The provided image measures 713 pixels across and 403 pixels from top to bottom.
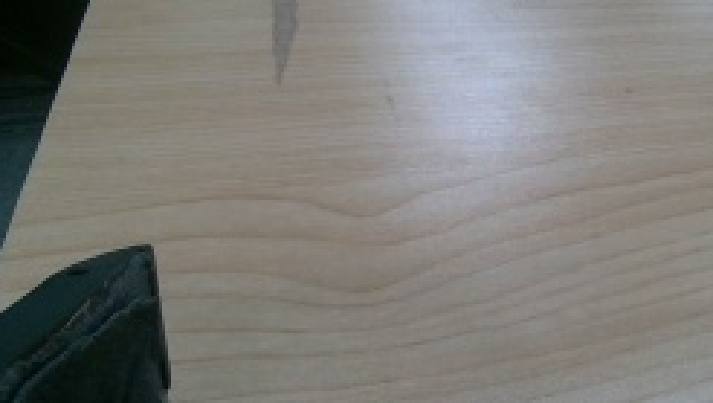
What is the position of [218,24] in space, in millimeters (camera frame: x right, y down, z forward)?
(-49, -64, 238)

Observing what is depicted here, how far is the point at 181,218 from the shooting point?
0.17 metres

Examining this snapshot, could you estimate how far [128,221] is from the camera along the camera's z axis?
165mm

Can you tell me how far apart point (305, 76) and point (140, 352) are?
0.14 metres

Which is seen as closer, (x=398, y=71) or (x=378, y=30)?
(x=398, y=71)

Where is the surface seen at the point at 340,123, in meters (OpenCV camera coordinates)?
(-0.004, -0.023, 0.193)

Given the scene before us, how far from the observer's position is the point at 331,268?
150 mm

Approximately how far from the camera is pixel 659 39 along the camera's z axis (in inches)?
8.82

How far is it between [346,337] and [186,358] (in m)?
0.03

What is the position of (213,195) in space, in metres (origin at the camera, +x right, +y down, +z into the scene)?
(-0.038, -0.001, 0.171)

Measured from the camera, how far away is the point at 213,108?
0.20m

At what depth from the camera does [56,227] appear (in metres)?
0.17

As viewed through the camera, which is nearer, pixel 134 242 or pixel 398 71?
pixel 134 242

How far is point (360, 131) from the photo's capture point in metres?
0.19

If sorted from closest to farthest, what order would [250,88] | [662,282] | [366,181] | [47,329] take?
[47,329] → [662,282] → [366,181] → [250,88]

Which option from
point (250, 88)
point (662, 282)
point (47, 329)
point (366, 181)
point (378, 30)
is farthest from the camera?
point (378, 30)

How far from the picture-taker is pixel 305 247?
0.510ft

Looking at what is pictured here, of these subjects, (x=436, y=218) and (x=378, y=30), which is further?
(x=378, y=30)

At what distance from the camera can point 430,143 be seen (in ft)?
0.61

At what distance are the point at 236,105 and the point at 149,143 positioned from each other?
1.14 inches

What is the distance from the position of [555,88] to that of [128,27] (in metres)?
0.15

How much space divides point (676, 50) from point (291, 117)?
13.8cm

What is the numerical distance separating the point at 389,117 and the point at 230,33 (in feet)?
0.25
